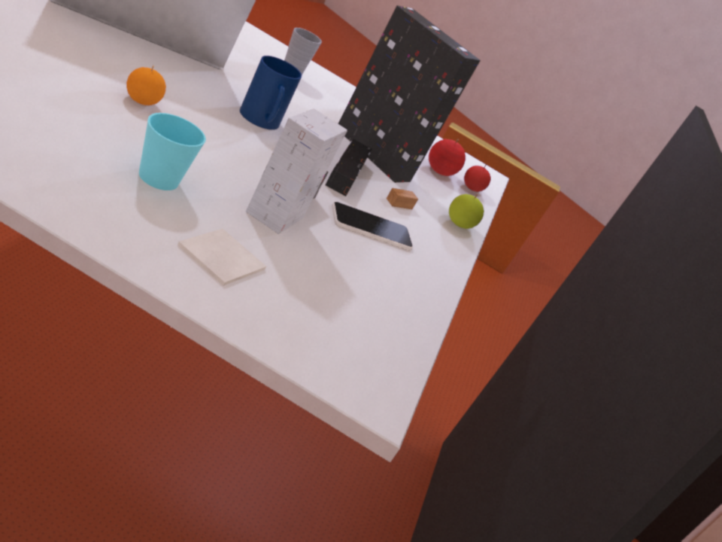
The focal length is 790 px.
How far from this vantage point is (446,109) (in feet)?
5.091

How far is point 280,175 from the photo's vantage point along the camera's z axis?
120.8cm

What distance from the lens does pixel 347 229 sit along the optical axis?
1363 millimetres

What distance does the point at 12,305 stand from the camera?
1.997 meters

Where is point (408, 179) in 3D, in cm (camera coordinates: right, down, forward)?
(9.8, -19.0, 163.9)

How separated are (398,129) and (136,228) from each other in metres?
0.672

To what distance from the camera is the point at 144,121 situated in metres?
1.338

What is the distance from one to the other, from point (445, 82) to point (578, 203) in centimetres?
335.0

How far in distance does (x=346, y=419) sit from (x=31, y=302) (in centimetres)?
134.1

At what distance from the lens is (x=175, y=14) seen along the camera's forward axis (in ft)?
5.081

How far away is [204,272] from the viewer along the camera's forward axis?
108.0cm

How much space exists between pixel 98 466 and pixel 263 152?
0.814 metres

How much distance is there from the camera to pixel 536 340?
1934mm

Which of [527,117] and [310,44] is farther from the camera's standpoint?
[527,117]

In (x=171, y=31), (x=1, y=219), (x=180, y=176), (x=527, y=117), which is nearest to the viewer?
(x=1, y=219)

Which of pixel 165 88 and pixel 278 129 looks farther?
pixel 278 129

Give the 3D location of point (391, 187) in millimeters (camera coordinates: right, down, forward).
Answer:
(61, -169, 1590)

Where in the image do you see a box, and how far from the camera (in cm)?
(348,167), 147.8 cm
